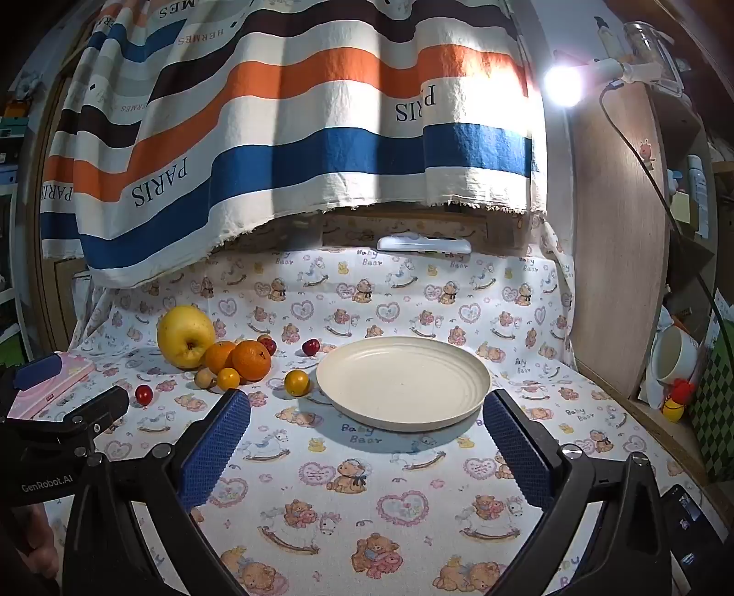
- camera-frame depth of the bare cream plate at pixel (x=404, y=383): 31.6 centimetres
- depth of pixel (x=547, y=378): 36.8 centimetres
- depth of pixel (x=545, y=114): 35.0 centimetres
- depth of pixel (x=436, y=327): 43.5 centimetres
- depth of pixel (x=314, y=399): 29.1 centimetres
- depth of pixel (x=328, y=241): 49.0 centimetres
